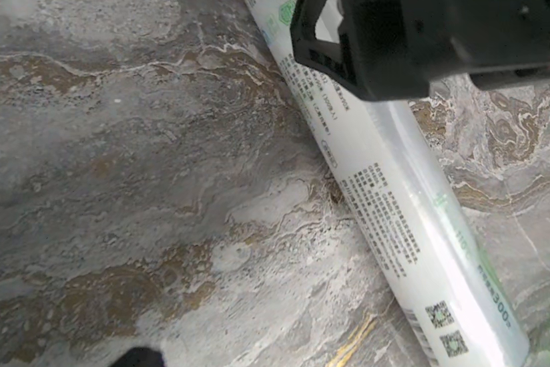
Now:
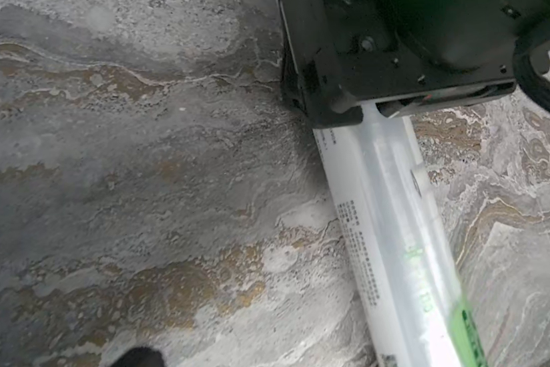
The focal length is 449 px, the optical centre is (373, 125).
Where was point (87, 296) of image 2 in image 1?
[11, 308]
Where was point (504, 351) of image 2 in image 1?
hidden
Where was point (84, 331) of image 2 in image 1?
[9, 347]
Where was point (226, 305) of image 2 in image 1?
[172, 309]
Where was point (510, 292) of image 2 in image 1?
hidden
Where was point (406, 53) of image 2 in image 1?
moved
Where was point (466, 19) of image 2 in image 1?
moved
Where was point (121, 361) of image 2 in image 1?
on the gripper
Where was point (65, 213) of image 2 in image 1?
out of view
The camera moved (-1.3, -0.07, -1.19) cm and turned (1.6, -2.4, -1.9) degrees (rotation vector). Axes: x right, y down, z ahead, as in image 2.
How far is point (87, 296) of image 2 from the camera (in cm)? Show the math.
Match in image 1: (11, 308)
Lens distortion: small, but non-square pixels can throw off triangulation
Depth ≈ 18.1 cm
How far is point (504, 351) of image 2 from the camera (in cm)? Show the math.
Match in image 1: hidden, so can't triangulate
Depth ≈ 25.3 cm
